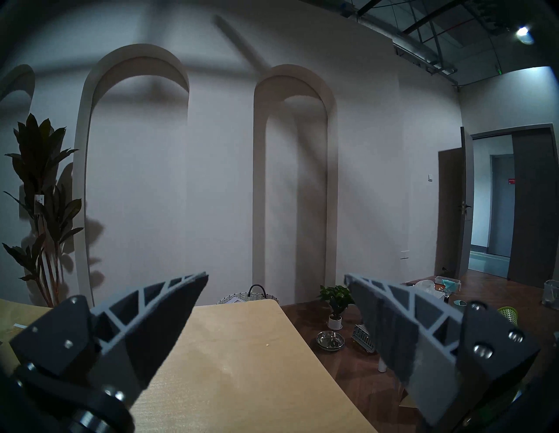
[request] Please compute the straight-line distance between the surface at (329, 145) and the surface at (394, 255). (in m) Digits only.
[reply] 1.37
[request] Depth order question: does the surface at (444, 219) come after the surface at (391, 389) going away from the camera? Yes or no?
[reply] Yes.
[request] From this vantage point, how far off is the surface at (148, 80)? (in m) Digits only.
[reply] 1.54
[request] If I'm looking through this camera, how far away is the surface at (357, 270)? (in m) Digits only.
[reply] 2.08
